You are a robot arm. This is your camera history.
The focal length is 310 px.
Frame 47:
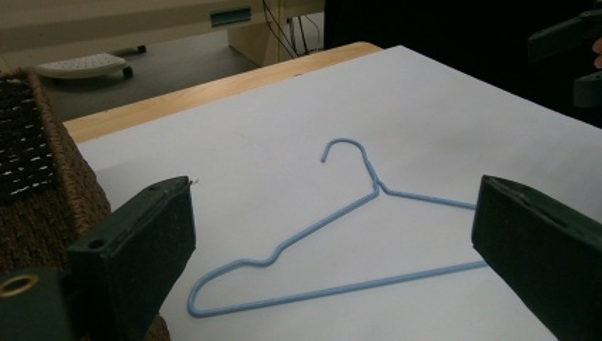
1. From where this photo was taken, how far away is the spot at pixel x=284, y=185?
Approximately 339 mm.
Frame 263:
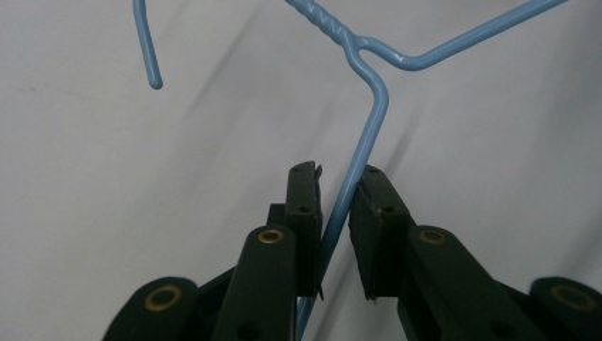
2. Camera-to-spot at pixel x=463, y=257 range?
I'd estimate 62 mm.
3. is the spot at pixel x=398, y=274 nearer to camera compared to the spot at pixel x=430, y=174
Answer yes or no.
yes
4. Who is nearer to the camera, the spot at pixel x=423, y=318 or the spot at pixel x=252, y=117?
the spot at pixel x=423, y=318
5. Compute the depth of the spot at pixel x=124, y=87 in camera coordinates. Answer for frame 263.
That's 164 mm.
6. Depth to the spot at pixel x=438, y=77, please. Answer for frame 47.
Its depth is about 558 mm.
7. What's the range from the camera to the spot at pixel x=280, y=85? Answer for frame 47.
I'd say 502 mm.
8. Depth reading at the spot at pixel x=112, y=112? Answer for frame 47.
I'd estimate 450 mm.
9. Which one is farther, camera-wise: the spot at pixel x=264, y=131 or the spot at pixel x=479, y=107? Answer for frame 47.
The spot at pixel x=479, y=107 is deeper.
